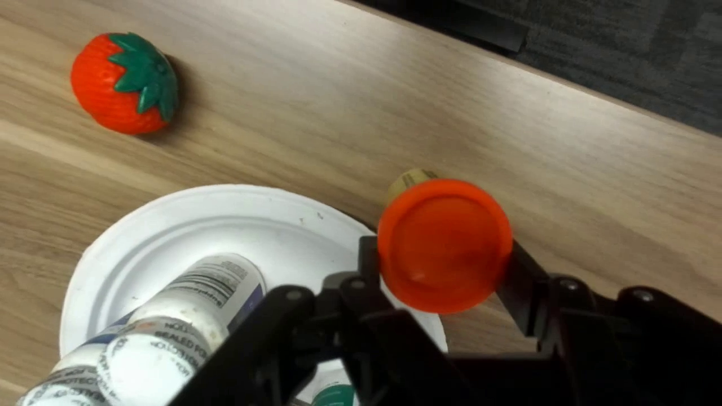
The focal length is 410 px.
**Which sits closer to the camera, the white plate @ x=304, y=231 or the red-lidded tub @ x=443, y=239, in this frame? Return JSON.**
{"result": "red-lidded tub"}

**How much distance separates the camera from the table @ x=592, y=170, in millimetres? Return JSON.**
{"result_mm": 215}

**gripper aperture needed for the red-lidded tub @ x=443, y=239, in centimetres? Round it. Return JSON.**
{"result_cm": 5}

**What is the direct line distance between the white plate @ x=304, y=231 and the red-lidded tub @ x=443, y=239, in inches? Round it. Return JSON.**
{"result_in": 3}

